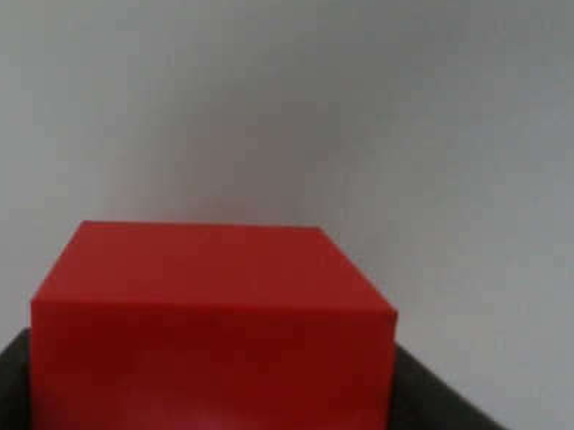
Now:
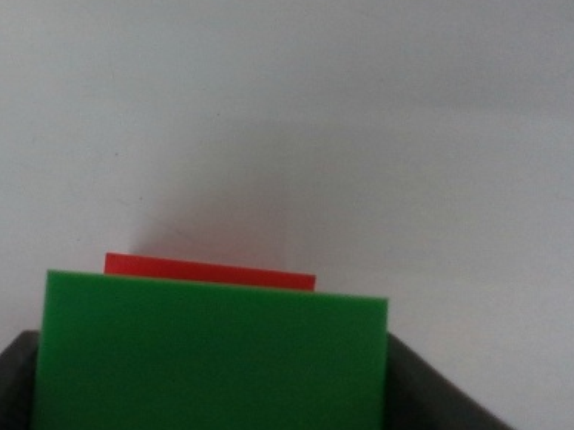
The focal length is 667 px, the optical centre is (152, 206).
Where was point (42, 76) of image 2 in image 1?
out of view
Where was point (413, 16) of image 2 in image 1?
out of view
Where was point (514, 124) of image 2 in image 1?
out of view
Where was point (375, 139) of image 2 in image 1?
out of view
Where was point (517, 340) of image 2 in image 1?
out of view
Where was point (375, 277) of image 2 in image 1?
out of view
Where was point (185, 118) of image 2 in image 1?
out of view
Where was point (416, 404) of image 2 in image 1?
on the gripper
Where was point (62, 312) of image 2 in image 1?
moved
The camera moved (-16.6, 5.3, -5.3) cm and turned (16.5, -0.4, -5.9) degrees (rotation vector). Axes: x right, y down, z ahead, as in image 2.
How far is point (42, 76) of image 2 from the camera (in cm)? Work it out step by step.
In image 1: out of view, so can't triangulate
Estimated depth ≈ 21.2 cm
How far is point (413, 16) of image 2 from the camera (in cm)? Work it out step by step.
In image 1: out of view, so can't triangulate
Estimated depth ≈ 21.2 cm
